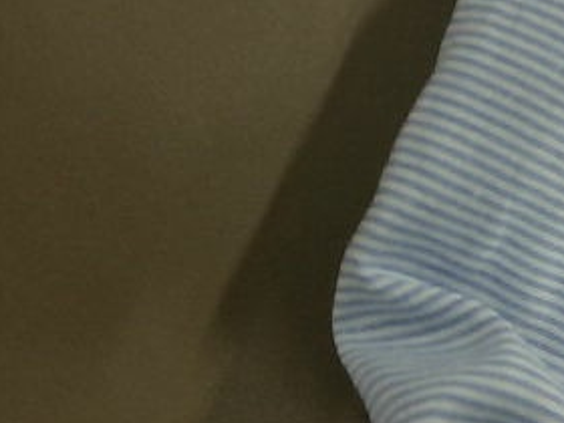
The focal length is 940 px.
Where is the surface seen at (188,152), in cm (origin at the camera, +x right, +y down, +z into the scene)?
(-1.7, -1.1, 17.6)

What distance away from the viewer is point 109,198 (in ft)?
0.568

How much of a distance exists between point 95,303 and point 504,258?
0.072 metres

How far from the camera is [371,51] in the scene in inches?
7.17

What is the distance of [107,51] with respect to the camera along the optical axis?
0.172m

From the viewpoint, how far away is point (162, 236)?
17.5 cm

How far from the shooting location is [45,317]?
171mm

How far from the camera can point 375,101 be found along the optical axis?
0.598 ft

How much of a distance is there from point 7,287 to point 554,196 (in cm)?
9.5

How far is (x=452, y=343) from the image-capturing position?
14.7 centimetres

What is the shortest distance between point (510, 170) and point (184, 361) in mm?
68

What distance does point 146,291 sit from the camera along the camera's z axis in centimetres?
17.4

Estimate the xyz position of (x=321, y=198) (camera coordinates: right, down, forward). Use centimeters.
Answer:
(0.8, -0.3, 18.1)

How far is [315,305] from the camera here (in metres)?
0.181

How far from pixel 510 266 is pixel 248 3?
2.73 inches

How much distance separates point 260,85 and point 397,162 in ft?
0.117

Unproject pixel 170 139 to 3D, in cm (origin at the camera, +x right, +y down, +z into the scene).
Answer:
(-2.0, -1.3, 17.5)

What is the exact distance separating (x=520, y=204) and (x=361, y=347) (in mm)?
36
